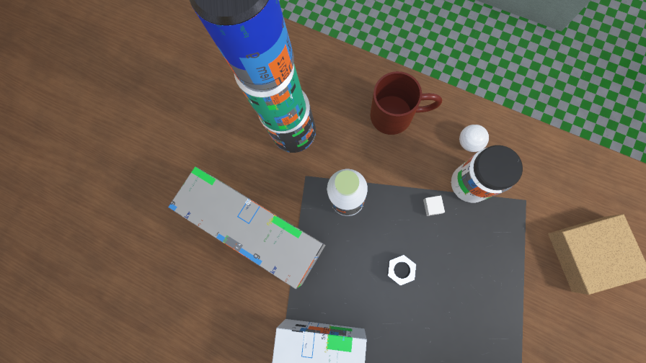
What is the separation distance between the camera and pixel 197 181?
1.801ft

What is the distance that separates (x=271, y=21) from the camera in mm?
303

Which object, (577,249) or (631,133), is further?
(631,133)

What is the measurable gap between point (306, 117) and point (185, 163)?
244 mm

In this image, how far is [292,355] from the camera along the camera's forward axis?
0.493 m

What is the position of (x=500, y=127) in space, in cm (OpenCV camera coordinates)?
(28.8, -8.7, 60.8)

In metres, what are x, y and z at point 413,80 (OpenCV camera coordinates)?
(0.132, -0.147, 0.546)

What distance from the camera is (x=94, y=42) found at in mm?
689

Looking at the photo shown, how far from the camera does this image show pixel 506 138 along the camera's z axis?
604 mm

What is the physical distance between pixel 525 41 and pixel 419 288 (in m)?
1.426

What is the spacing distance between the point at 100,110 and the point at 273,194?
349 millimetres

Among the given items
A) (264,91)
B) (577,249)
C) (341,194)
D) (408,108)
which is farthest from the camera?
(408,108)

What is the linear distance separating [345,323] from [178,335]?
0.851ft

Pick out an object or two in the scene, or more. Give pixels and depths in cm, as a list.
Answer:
- bottle (347,191): 45.6 cm
- box (599,254): 52.2 cm
- mug (399,101): 62.4 cm
- block (433,205): 57.1 cm

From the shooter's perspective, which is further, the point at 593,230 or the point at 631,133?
the point at 631,133

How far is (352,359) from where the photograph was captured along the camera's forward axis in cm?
48.7

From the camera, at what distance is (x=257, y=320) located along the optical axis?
57.6 cm

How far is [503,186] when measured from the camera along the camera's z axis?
1.544ft
